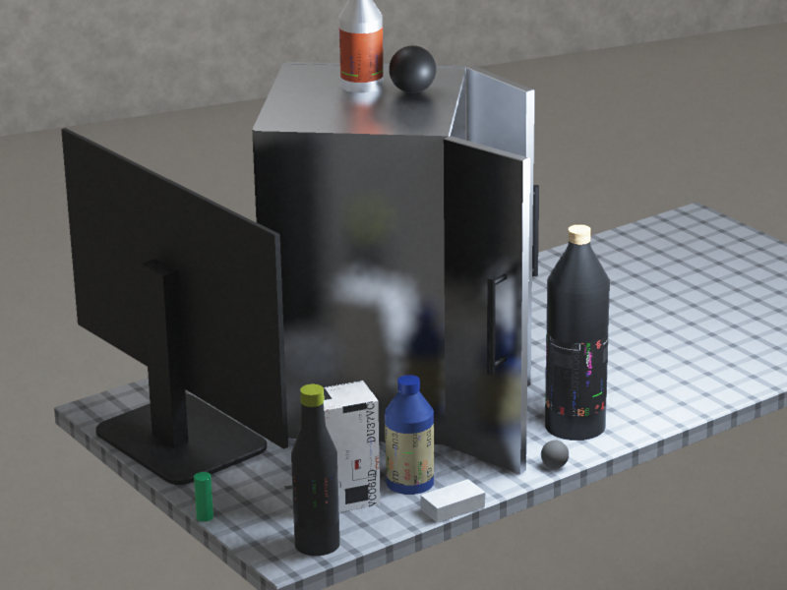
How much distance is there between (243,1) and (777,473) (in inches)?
99.86

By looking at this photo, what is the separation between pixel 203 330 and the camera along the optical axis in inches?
122.02

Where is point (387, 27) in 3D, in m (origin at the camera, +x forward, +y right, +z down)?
(6.663, -0.019, -0.792)

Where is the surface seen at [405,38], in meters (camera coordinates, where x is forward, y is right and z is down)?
(6.701, 0.037, -0.761)

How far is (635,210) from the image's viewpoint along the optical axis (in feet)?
19.085

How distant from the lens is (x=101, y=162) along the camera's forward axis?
318.1cm

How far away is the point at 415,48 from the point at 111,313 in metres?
0.594

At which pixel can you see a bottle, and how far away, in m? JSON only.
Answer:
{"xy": [315, 479], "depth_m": 2.908}

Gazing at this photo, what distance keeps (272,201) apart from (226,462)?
1.243ft

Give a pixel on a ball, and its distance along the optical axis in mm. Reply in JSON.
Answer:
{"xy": [555, 454], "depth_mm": 3132}

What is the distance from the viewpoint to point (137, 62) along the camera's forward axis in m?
6.424

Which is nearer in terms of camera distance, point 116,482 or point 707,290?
point 707,290

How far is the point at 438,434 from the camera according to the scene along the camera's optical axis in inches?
126.59

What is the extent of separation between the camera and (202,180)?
604.8cm

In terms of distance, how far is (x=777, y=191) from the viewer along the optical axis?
5.920 meters

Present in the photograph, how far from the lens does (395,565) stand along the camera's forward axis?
14.105ft

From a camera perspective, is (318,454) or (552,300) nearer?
(318,454)

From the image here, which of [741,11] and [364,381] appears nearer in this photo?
[364,381]

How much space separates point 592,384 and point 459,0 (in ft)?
12.015
